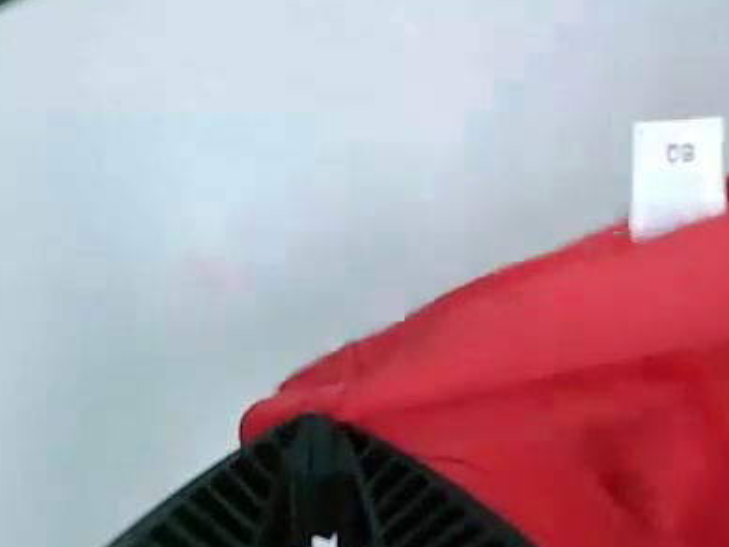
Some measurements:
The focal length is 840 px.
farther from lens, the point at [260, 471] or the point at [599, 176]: the point at [599, 176]
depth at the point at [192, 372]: 0.326m
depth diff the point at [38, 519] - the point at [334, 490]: 0.217m
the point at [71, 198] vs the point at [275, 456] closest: the point at [275, 456]
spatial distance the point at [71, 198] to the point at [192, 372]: 0.102m
